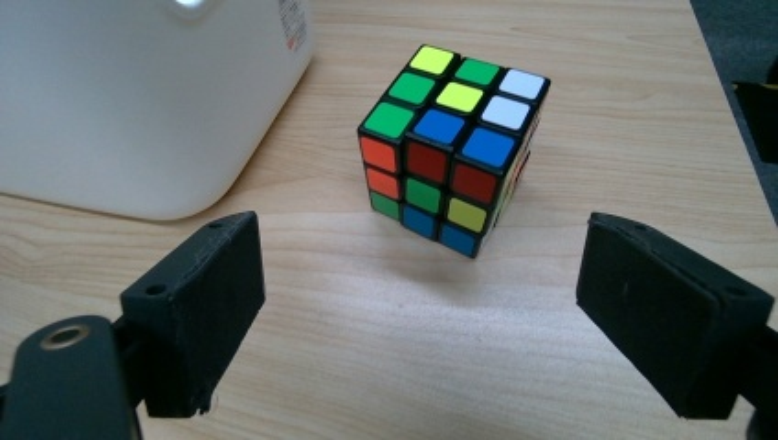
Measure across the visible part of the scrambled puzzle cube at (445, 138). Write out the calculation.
Real size ≈ 7.5 cm
Opposite edges: (407, 226), (479, 61)
Size in the image = √((479 - 407)² + (226 - 61)²) = 180 px
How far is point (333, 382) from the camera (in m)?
0.149
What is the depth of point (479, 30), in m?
0.280
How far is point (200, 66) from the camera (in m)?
0.156
